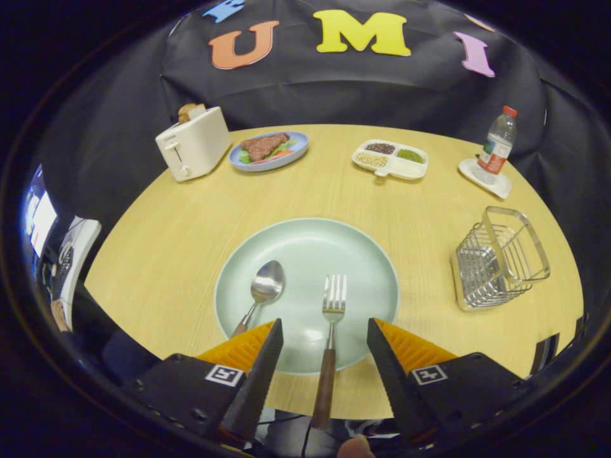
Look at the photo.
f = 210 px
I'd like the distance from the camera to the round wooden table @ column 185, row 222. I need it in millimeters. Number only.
354
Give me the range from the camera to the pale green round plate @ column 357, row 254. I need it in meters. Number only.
0.247
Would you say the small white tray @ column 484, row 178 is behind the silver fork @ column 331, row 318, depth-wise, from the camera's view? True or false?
true
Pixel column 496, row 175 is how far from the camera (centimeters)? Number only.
29.8
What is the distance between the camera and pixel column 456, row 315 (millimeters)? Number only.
174
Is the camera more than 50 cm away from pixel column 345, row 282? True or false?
false
